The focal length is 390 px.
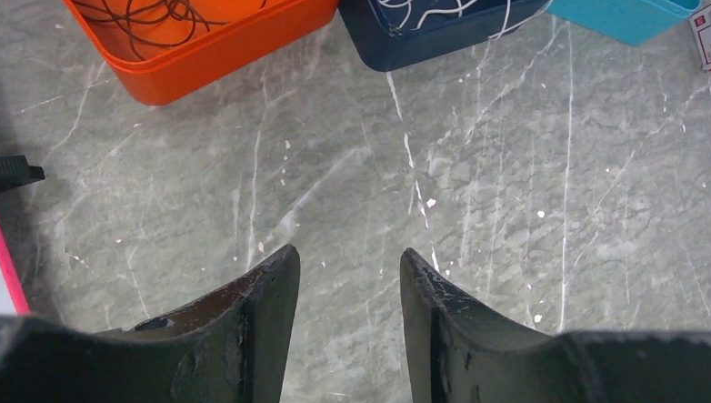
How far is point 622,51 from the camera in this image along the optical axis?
1.387ft

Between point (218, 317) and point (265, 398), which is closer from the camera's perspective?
point (218, 317)

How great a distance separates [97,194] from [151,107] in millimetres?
72

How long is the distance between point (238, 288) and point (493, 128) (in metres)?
0.32

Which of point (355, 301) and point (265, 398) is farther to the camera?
point (355, 301)

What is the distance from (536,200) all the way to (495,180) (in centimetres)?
4.6

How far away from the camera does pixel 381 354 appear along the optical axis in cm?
30.4

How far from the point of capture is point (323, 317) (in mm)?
297

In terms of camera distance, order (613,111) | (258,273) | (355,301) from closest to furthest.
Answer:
(258,273) → (355,301) → (613,111)

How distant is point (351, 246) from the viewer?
1.022 feet

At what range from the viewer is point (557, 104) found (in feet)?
1.27

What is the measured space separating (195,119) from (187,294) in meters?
0.13

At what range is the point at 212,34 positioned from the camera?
10.01 inches

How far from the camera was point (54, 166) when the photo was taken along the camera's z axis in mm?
270

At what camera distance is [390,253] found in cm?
31.9

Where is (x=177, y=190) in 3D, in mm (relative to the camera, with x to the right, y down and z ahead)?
(-129, -8, 287)

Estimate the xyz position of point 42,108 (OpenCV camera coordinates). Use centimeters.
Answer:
(-21.6, -6.4, 27.4)

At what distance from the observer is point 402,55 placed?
323 mm

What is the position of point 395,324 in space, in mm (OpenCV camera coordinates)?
(32, 98, 310)

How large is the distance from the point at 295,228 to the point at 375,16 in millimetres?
171

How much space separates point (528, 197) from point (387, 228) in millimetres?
143

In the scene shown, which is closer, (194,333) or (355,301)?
(194,333)

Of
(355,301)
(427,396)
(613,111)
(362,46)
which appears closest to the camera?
(427,396)
